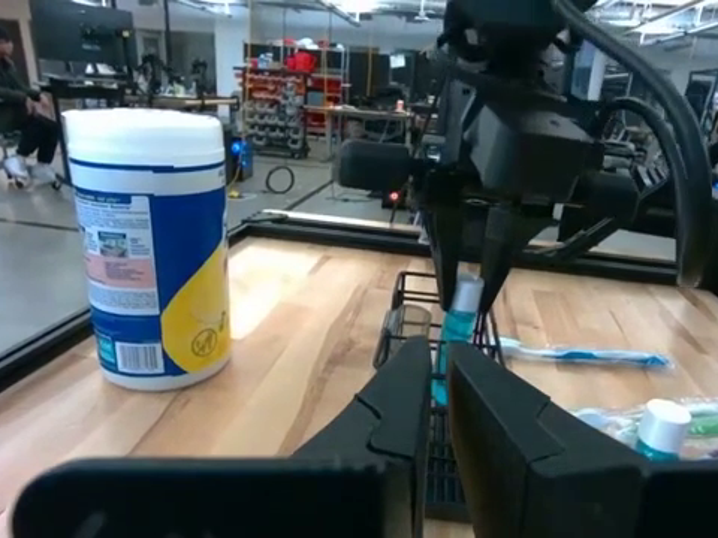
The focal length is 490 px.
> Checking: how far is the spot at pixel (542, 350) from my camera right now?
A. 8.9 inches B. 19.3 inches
B
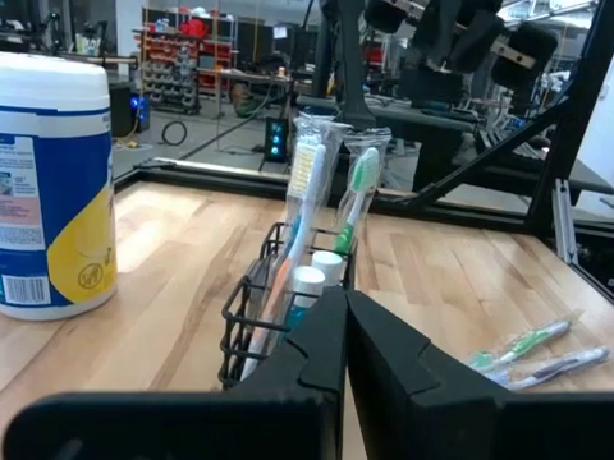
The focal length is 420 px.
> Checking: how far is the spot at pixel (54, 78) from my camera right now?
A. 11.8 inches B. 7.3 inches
A
